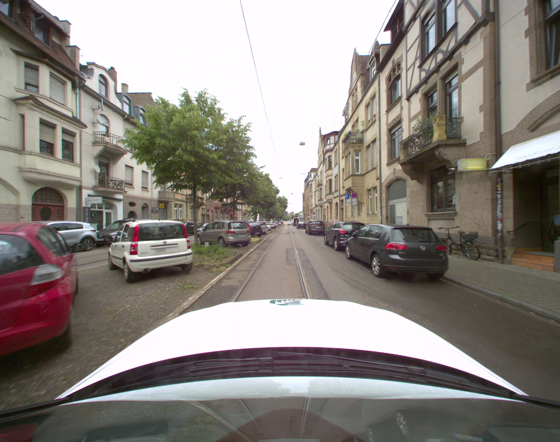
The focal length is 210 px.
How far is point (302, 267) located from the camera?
6.72 m

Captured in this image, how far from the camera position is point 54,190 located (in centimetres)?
1379

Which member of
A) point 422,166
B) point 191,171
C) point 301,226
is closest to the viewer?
point 191,171

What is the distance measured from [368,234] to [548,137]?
193 inches

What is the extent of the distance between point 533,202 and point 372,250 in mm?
5169

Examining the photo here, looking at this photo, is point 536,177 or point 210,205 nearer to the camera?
point 536,177

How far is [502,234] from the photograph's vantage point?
259 inches

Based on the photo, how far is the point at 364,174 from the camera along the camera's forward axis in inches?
711

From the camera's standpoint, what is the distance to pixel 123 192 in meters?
17.9

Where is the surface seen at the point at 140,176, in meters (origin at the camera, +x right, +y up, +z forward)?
(-14.91, 4.40, 21.72)

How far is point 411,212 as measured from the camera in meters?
10.9

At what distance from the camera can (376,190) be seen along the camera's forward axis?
16.5m

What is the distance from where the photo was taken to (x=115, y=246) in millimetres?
5904

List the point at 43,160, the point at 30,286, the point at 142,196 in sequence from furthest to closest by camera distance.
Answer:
the point at 142,196, the point at 43,160, the point at 30,286

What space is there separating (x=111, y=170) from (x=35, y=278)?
20.5m

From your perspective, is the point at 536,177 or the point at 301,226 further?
the point at 301,226

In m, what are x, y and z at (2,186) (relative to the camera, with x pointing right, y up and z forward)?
(-15.04, 1.76, 11.19)

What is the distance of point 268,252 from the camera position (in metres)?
9.90

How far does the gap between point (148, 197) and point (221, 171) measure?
697 inches

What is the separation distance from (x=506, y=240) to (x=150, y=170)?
14.6 meters

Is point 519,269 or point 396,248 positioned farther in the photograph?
point 519,269

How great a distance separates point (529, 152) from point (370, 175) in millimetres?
11617

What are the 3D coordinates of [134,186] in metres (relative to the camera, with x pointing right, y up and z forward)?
(-14.90, 3.25, 20.83)
